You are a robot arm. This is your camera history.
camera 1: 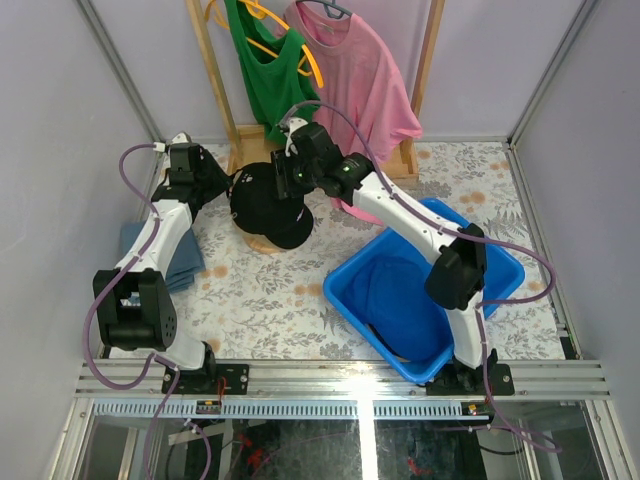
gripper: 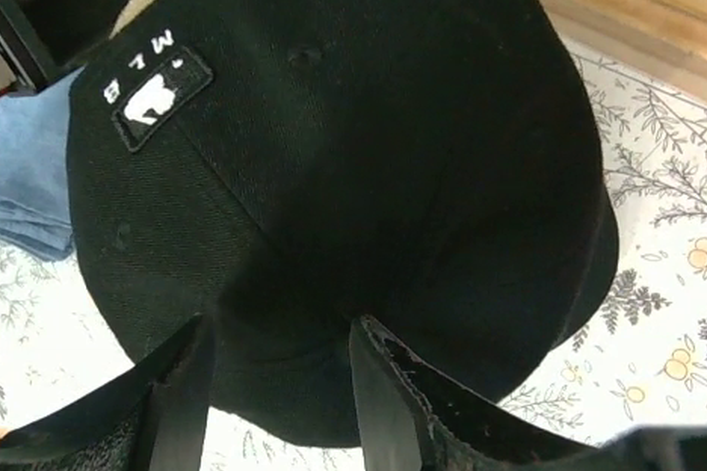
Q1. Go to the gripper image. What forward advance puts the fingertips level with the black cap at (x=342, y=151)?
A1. Approximately 3.0 cm.

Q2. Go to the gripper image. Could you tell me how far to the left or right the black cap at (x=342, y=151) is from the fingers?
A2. It comes to 1.5 cm to the right.

